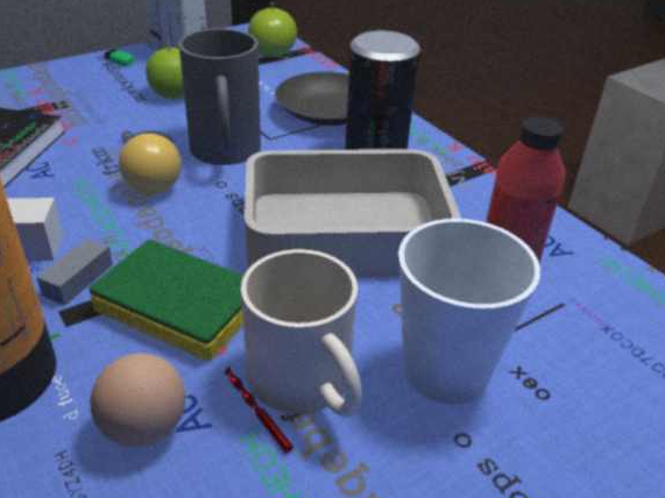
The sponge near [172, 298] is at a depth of 50 cm.
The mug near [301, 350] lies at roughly 41 cm from the camera.
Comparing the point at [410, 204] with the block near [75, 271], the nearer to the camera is the block near [75, 271].
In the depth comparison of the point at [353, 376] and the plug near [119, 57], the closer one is the point at [353, 376].
